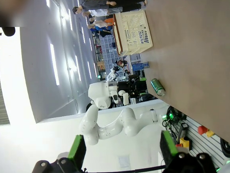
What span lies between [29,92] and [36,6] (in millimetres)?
1749

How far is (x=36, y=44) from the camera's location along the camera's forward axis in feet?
7.281

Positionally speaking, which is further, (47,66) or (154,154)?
(47,66)

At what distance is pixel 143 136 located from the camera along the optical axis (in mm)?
1868

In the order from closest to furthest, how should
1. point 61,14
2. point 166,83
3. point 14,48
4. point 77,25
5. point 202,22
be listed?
point 202,22, point 166,83, point 14,48, point 61,14, point 77,25

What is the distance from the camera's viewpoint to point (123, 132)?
1.867m

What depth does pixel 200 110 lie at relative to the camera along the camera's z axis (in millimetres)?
425

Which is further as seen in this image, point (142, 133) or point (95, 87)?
point (142, 133)

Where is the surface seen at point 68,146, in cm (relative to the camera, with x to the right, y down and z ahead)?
(-68.8, 87.9, 192.6)

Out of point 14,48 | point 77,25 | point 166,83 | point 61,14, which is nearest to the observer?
point 166,83

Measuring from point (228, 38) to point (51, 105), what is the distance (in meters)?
2.706

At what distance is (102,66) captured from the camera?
258.01 inches

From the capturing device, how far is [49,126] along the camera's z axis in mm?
1888

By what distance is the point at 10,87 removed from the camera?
5.975 ft

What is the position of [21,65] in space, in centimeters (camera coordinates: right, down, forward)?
(-134.3, -32.2, 177.4)

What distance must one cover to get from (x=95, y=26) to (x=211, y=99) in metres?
3.846

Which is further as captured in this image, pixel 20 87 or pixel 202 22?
pixel 20 87

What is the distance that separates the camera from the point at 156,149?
1887mm

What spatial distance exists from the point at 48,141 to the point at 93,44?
5.362 m

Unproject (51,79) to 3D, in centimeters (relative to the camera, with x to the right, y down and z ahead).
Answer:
(-125.8, -14.0, 265.8)

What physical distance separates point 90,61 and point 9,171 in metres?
5.065

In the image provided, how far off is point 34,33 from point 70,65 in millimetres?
1752

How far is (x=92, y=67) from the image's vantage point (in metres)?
6.204
